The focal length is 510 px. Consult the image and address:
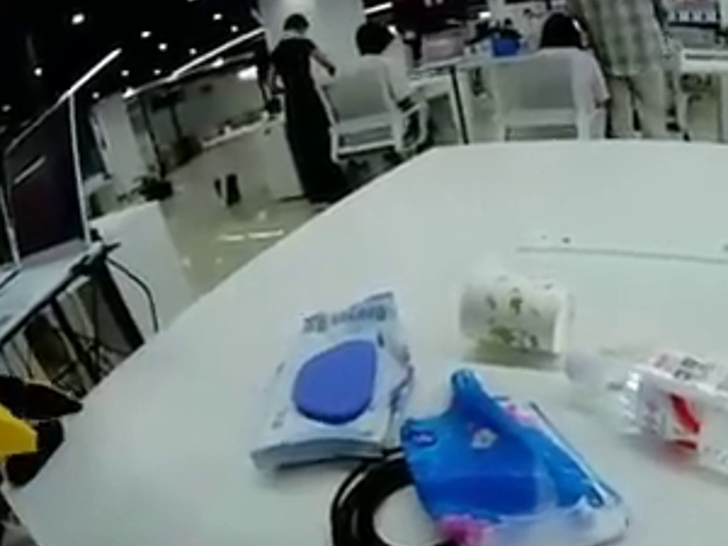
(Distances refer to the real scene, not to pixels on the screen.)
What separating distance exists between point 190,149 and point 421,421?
620.9cm

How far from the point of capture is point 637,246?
526 millimetres

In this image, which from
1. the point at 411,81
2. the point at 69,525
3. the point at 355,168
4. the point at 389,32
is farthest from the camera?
the point at 355,168

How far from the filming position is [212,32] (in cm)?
589.0

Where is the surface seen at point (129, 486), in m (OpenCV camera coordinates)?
(-0.220, 0.174, 0.401)

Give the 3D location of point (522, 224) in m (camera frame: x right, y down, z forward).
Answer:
(0.208, -0.069, 0.665)

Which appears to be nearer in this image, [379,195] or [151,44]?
[379,195]

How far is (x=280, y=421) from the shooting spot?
0.400 metres

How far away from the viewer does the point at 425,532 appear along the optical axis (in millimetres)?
270

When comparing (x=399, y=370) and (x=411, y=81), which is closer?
(x=399, y=370)

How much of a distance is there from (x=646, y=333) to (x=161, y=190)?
20.298ft

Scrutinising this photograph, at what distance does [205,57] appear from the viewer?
233.64 inches

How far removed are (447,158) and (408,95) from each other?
2186 mm

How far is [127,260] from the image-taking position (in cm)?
197.6

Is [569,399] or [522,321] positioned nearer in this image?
[569,399]

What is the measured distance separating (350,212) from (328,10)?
18.888 ft

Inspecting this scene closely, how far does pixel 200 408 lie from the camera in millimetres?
480

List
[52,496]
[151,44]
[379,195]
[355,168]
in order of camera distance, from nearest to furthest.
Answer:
[52,496]
[379,195]
[355,168]
[151,44]

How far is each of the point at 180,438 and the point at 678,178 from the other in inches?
30.77

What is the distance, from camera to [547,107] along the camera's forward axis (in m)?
2.431

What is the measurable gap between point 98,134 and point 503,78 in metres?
5.062

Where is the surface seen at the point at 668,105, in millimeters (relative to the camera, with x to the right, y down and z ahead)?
(1495, -950, 2249)

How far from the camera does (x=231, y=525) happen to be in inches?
12.78
